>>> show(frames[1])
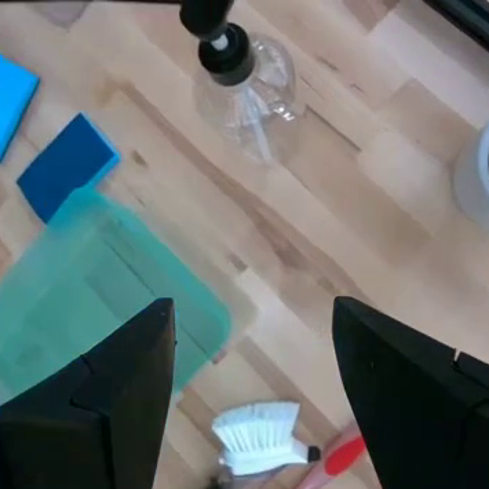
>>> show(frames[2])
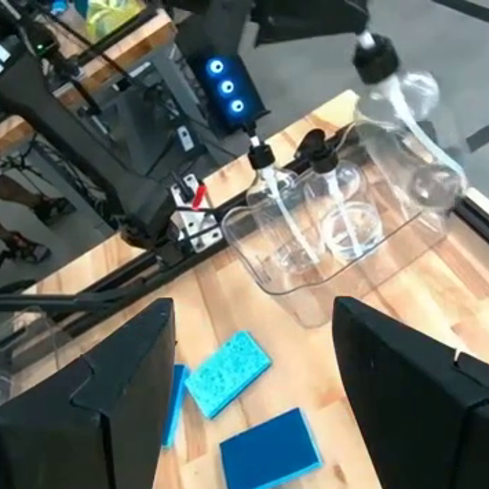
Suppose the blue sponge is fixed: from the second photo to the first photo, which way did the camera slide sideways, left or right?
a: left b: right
b
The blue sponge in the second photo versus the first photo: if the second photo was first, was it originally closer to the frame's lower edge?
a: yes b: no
a
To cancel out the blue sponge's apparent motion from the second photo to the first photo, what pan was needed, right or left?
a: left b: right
a
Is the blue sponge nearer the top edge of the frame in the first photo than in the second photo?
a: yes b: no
a
